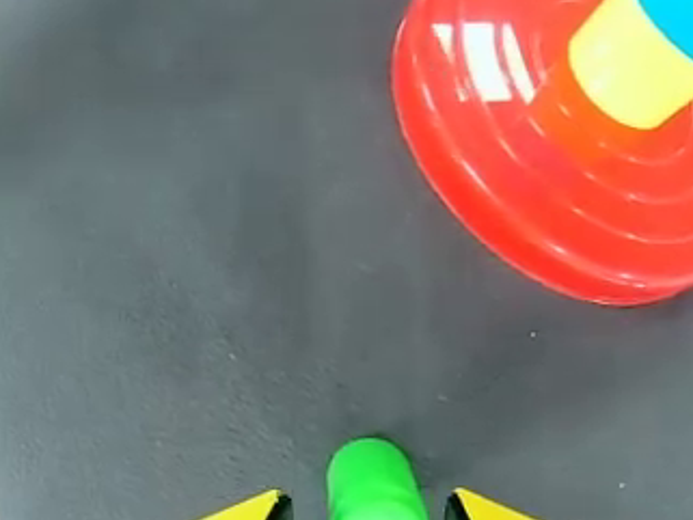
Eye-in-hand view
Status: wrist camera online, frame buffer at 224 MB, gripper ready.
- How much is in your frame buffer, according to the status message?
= 224 MB
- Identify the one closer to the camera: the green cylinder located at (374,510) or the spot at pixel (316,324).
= green cylinder located at (374,510)
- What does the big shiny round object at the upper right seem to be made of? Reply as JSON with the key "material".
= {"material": "plastic"}
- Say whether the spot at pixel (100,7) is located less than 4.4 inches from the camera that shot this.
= no
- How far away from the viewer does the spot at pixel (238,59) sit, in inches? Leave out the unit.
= 6.6
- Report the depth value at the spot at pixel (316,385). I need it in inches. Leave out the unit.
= 5.7
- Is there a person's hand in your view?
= No, there is no hand in view.
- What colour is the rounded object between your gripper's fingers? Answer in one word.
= Green
